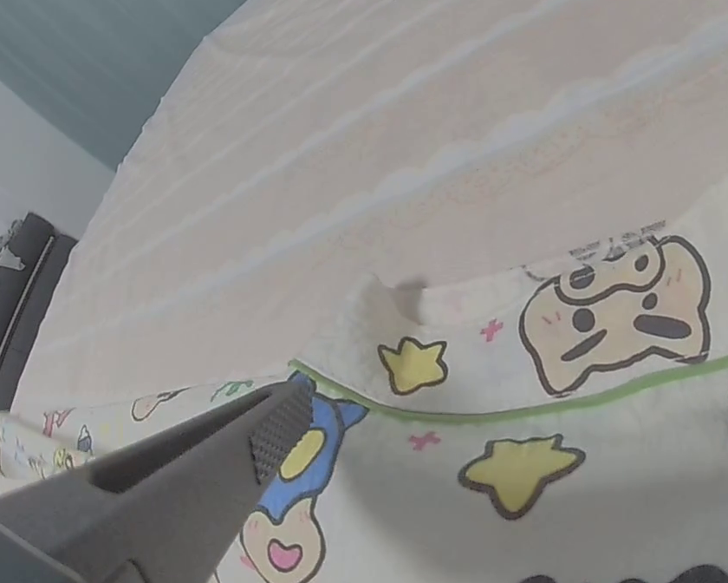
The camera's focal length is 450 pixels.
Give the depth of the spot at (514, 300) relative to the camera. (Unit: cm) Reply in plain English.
Measured from the camera, the spot at (514, 300) is 12.4cm away.
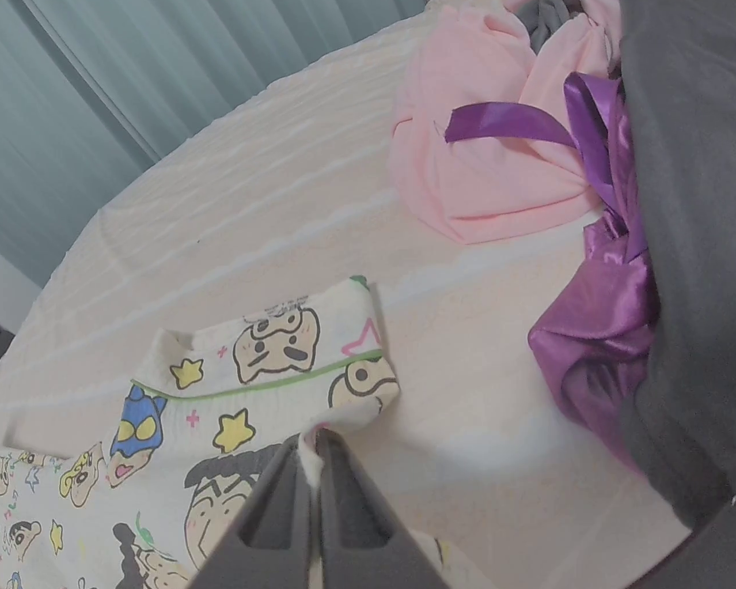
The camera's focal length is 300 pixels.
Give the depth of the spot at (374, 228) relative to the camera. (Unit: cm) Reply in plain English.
Measured from the camera, the spot at (374, 228) is 17.6cm away.
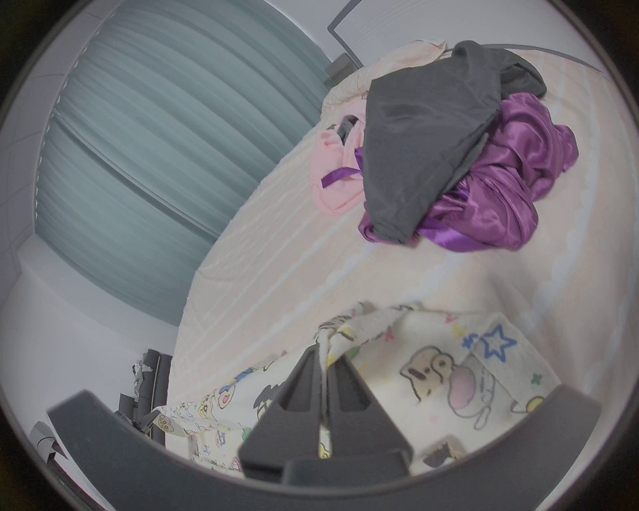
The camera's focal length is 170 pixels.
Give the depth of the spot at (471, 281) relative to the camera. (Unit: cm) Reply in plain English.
Measured from the camera, the spot at (471, 281) is 10.6cm away.
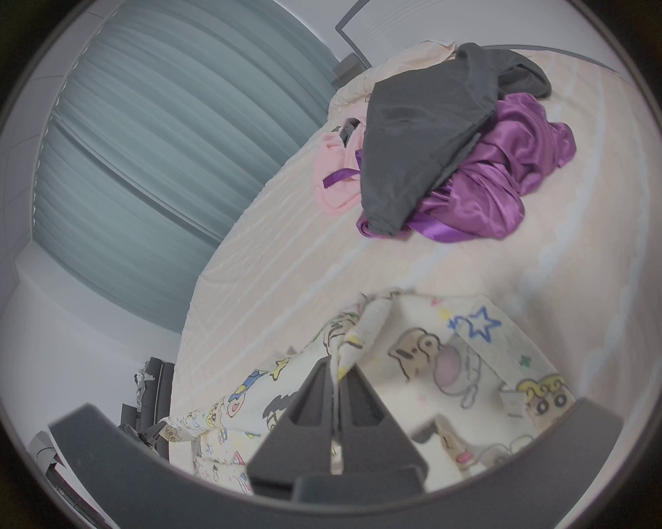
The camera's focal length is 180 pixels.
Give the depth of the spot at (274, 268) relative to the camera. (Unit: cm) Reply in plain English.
Measured from the camera, the spot at (274, 268) is 34.0cm away.
